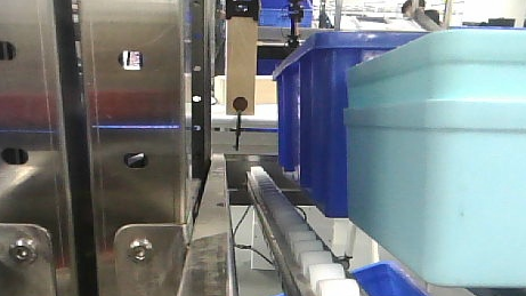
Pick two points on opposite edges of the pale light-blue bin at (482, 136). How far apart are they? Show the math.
Physical size ≈ 13.3 cm
Edge pixels: (482, 31), (482, 286)
Apparent size = 286 - 31 = 255 px
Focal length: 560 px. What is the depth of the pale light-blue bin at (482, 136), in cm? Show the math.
Distance from the camera = focal length * physical size / apparent size = 560 * 13.3 / 255 = 29.2 cm
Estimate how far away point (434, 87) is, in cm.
29.8
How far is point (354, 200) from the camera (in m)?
0.491
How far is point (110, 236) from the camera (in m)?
0.298
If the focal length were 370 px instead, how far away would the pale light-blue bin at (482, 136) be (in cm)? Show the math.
Distance from the camera = focal length * physical size / apparent size = 370 * 13.3 / 255 = 19.3 cm
